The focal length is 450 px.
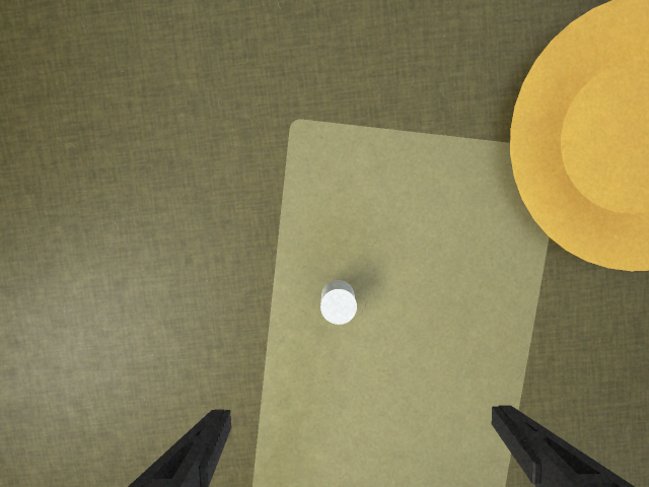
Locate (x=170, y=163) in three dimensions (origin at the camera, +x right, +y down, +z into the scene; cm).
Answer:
(-12.7, -6.6, 37.1)

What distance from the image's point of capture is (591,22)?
1.116ft

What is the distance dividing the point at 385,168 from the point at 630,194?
19.7cm

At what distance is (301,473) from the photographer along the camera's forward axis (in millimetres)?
401

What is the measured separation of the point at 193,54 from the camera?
0.361 meters

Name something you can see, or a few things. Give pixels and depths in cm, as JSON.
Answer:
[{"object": "plate", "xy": [638, 133], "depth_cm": 36.0}, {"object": "cylinder", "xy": [338, 302], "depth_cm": 34.7}]

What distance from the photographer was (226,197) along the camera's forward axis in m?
0.374

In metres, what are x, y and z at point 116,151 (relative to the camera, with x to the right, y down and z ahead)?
(-0.172, -0.076, 0.370)

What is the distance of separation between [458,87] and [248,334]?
0.267 metres

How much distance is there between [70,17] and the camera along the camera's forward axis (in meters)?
0.358

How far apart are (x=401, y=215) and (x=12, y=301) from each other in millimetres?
341

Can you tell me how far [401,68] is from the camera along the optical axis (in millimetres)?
360

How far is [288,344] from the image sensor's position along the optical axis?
38.8cm

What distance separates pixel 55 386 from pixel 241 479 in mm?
185

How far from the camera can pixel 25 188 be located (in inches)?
14.75
